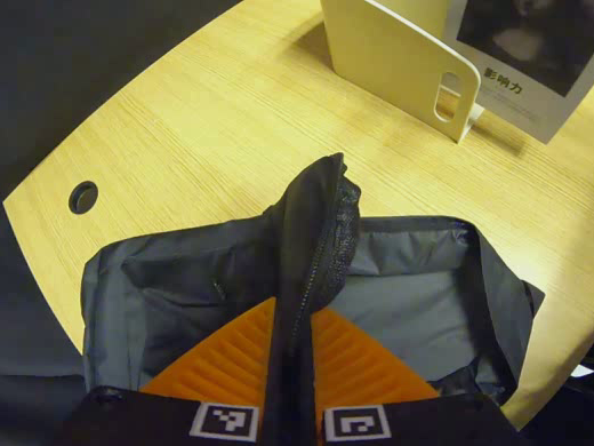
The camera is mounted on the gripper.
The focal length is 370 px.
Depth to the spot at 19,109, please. It's roughly 16.1 in from the lens.
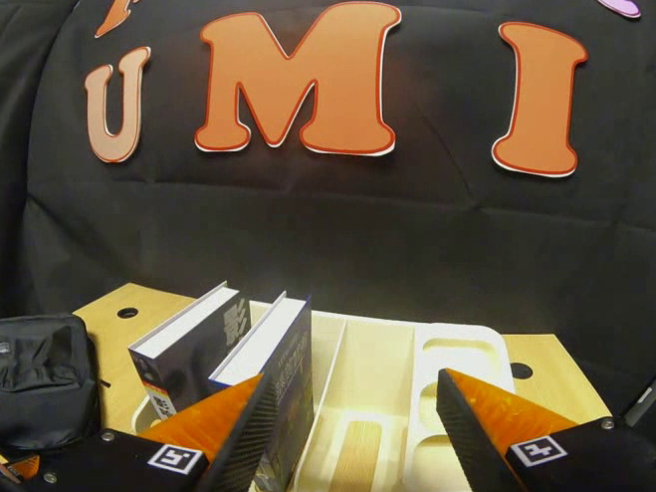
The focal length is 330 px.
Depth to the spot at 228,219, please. It's roughly 23.8 in from the lens.
